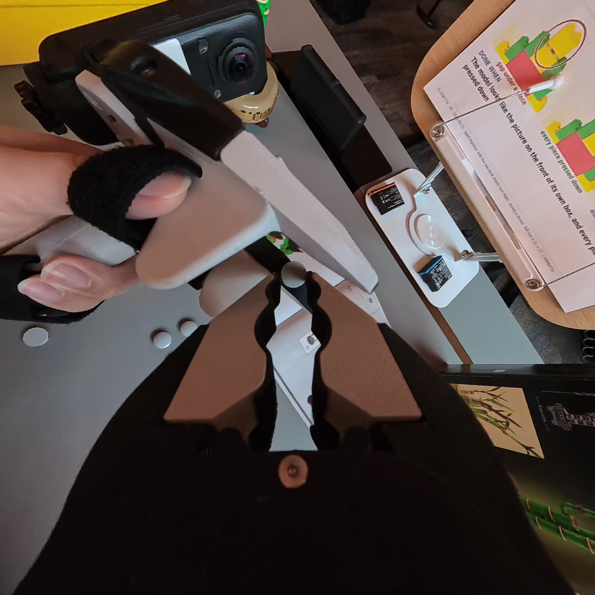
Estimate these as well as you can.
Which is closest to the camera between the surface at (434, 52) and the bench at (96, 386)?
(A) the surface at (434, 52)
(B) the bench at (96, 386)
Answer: B
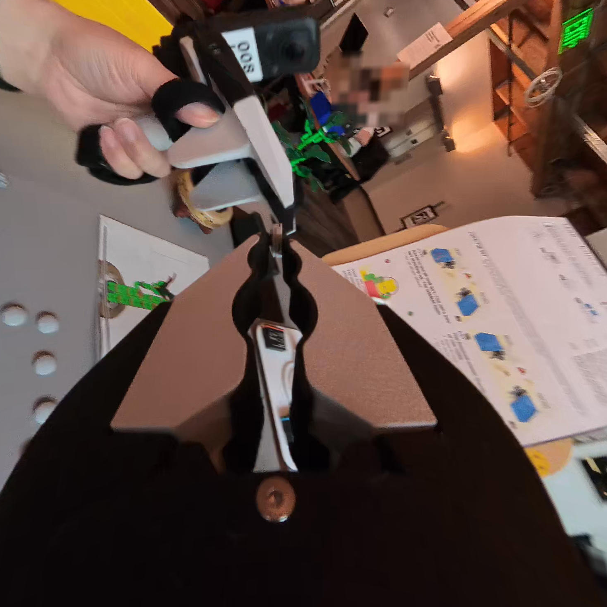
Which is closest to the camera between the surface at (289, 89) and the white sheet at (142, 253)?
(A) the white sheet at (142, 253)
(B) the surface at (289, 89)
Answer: A
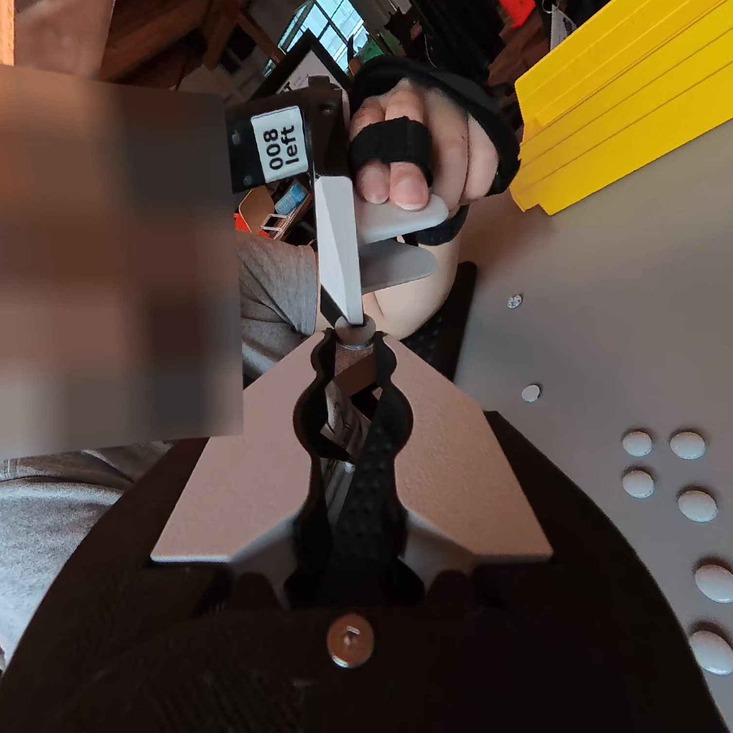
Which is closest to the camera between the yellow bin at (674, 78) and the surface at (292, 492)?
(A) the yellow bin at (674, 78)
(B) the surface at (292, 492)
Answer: B
